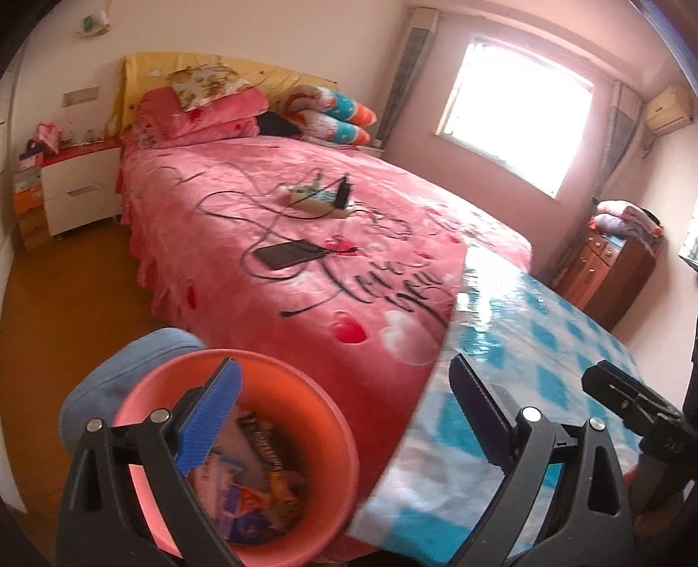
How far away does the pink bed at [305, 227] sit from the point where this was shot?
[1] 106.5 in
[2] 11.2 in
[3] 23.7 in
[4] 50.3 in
3
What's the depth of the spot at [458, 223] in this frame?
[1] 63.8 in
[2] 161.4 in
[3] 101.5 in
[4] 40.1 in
4
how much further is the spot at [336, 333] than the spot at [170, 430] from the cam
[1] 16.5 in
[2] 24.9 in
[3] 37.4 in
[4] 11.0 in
4
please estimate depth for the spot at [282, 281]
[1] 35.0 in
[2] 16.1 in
2
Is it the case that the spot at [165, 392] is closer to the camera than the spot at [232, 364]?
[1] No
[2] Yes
1
